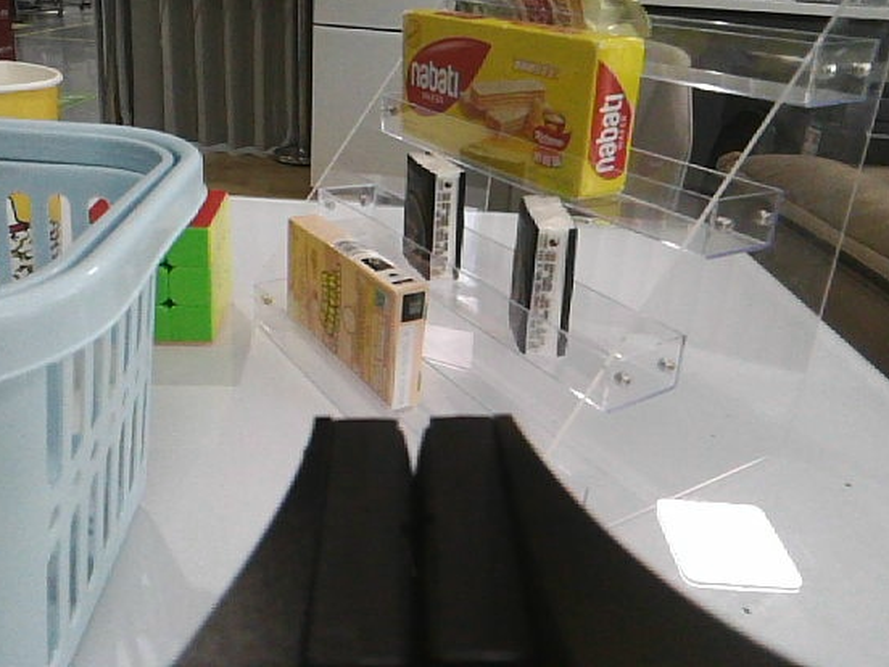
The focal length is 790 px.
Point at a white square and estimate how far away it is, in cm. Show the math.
Pixel: (727, 545)
Edges: (665, 541), (787, 551)
Span in pixels = √((787 - 665)² + (551 - 541)²) = 122 px
Physical span ≈ 6.2 cm
Depth = focal length × physical span / span in pixels = 790 × 6.2 / 122 = 40.1 cm
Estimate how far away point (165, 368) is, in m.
0.54
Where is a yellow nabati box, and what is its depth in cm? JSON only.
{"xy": [525, 95], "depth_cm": 48.1}
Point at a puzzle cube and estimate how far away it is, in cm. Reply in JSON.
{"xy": [192, 266], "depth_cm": 55.3}
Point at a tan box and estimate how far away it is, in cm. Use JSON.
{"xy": [355, 303], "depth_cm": 51.6}
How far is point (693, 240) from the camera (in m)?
0.38
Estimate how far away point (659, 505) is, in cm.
43.7
